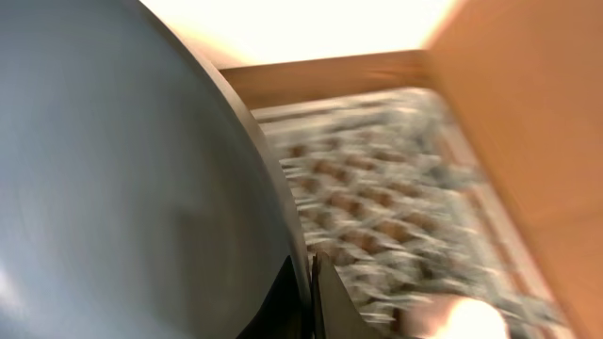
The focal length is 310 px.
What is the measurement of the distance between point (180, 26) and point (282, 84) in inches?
7.44

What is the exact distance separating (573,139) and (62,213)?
0.602 meters

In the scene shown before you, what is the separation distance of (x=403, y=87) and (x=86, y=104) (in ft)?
1.916

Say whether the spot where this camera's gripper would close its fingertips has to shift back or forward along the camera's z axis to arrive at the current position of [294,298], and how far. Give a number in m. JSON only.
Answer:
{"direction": "back", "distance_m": 0.029}

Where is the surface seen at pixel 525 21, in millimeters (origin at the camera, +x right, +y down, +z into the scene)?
(352, -228, 470)

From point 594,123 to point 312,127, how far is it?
0.391 metres

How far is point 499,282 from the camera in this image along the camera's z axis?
0.424 meters

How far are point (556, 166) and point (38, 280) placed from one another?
2.053 feet

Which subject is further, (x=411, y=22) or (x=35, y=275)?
(x=411, y=22)

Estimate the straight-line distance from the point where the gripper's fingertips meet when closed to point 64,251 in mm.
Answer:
105

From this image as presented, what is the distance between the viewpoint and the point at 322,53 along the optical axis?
559 mm

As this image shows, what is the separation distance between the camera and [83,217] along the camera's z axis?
4.96 inches

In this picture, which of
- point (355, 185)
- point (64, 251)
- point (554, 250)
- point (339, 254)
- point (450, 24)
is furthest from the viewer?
point (450, 24)

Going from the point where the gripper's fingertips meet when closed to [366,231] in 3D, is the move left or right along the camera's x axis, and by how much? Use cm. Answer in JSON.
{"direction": "right", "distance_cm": 9.9}

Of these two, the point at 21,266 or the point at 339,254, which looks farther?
the point at 339,254

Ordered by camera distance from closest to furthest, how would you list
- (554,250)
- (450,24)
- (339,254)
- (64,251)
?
(64,251) → (339,254) → (554,250) → (450,24)

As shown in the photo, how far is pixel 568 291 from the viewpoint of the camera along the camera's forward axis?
1.647 feet

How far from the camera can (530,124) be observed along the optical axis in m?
0.498

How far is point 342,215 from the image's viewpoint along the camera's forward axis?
450 millimetres

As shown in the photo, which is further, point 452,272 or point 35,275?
point 452,272

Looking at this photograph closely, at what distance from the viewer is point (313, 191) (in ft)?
1.479

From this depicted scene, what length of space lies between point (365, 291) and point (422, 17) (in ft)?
1.612

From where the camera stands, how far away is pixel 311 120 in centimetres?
43.2

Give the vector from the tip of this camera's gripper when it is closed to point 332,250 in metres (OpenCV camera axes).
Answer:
(0.047, 0.080, 0.331)

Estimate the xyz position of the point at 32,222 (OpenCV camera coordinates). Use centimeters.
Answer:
(-11.4, 2.3, 12.9)

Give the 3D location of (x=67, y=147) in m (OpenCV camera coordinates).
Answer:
(-0.093, -0.008, 0.122)

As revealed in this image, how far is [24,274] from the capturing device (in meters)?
0.132
